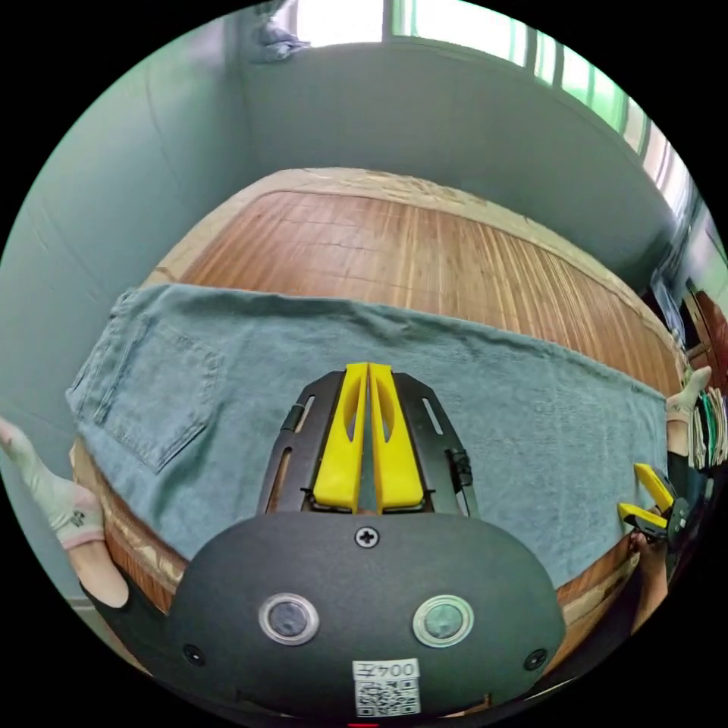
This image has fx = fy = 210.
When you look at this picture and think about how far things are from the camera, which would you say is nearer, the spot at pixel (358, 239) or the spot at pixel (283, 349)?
The spot at pixel (283, 349).
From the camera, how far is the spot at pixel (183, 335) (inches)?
Around 8.3 inches.
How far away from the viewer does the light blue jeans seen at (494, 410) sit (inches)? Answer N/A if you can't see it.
Around 8.1 inches.
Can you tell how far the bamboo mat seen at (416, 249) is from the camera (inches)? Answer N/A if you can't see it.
Around 12.3 inches.
